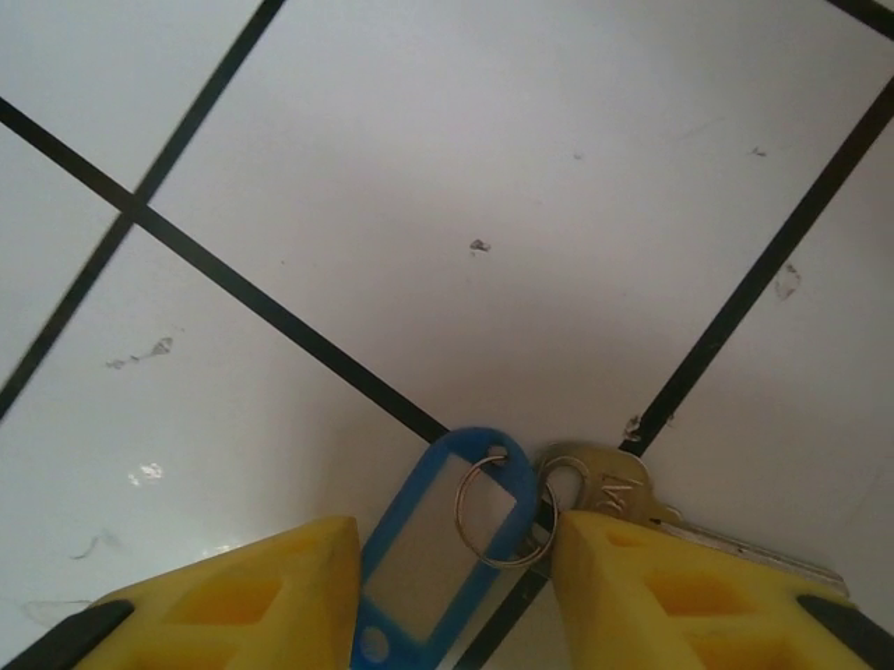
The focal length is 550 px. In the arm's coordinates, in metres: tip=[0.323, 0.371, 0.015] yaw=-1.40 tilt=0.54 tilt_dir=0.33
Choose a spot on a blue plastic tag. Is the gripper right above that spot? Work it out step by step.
Blue plastic tag: at (383, 645)
Going straight down, the gripper lands at: (460, 538)
Gap right in the image ≈ -0.014 m
Gap up in the image ≈ -0.020 m
Image right, in the arm's axes = (cos(yaw), sin(yaw)) = (cos(-1.40), sin(-1.40)) = (0.170, -0.985)
Image up, in the arm's axes = (-sin(yaw), cos(yaw)) = (0.985, 0.170)
Move = gap right × image right + gap up × image up = -0.014 × (0.170, -0.985) + (-0.020) × (0.985, 0.170) = (-0.022, 0.010) m
New position = tip + move = (0.323, 0.371) + (-0.022, 0.010) = (0.301, 0.381) m
Length of the move = √((-0.022)² + 0.010²) = 0.024 m
Lined up (within 0.02 m)? 0.024 ≥ 0.02, so no
